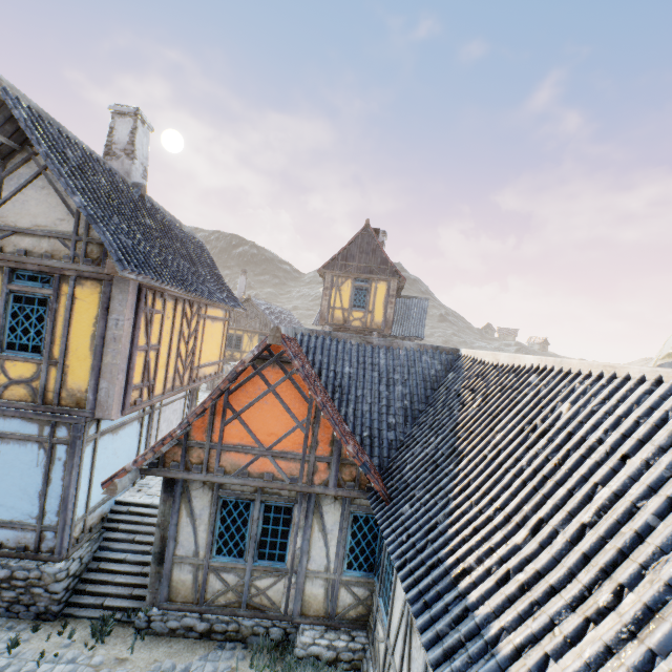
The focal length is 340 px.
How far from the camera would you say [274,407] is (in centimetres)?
642

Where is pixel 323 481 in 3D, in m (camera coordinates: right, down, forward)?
(-0.23, 2.80, 6.47)

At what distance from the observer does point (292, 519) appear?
274 inches

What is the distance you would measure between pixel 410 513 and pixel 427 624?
1726 millimetres

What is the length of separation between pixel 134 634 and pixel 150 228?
9470 mm

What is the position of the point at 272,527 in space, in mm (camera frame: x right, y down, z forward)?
(-1314, 3963, 6949)

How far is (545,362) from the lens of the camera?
5.64 metres

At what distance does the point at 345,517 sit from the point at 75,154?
951 centimetres

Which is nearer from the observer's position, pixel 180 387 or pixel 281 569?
pixel 281 569

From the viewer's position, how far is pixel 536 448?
4.26 metres

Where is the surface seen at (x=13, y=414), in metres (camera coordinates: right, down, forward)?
(-6.57, 1.59, 6.84)

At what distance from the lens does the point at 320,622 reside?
6914 mm

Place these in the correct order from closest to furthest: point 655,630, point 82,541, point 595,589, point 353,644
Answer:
point 655,630
point 595,589
point 353,644
point 82,541

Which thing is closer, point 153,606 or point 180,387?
point 153,606

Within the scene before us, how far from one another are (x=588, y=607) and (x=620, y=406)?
7.25 ft

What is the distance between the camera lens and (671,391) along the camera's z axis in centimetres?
351

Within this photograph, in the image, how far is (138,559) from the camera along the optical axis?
7.70 m

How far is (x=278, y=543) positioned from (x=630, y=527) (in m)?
6.13

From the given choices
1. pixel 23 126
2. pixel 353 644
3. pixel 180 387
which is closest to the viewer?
pixel 23 126

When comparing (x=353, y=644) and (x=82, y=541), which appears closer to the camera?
(x=353, y=644)

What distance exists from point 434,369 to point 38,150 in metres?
9.22

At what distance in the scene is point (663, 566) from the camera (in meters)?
2.48

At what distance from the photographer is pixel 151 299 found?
7.97 meters
